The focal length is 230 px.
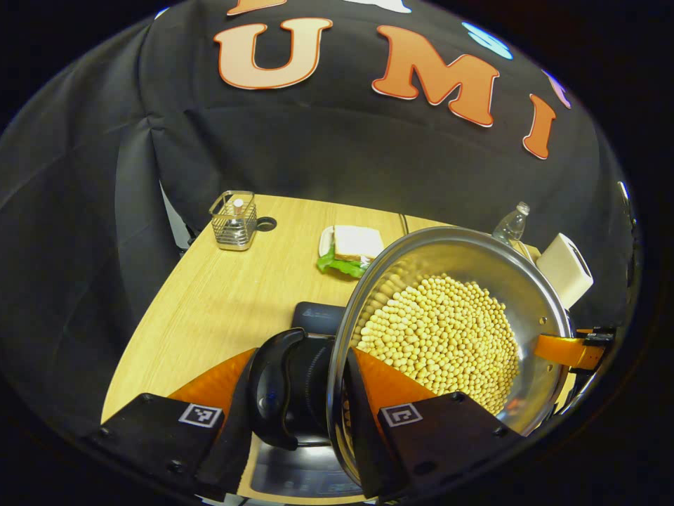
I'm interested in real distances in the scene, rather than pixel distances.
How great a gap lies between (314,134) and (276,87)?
16.9cm

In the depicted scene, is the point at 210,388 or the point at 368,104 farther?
the point at 368,104

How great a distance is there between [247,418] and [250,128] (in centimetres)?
61.3

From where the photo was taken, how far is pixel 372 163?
522 mm

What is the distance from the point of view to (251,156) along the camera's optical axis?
0.515m

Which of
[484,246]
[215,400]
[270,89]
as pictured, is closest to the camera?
[215,400]

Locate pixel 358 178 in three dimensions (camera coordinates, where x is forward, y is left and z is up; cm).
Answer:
(55.6, -6.2, 22.2)

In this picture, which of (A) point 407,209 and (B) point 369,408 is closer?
(B) point 369,408

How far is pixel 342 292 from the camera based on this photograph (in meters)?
0.370

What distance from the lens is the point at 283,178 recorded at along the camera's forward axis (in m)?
0.569

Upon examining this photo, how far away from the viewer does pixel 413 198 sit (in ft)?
1.939

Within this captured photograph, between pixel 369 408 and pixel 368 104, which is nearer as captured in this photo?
pixel 369 408

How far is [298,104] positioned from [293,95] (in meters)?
0.030

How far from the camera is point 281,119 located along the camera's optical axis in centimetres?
43.6

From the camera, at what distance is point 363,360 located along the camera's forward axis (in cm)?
11.6

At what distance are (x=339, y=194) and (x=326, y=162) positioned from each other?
0.109m

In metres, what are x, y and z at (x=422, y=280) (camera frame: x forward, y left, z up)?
(0.217, -0.089, -0.031)

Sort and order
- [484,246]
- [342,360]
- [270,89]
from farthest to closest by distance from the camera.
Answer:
[270,89] → [484,246] → [342,360]

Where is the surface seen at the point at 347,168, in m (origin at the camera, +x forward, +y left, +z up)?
(0.537, -0.035, 0.247)

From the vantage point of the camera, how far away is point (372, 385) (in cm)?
8.9

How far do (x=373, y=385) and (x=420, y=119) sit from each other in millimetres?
576

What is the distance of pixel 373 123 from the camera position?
1.441 feet

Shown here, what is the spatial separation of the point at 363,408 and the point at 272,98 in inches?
23.60
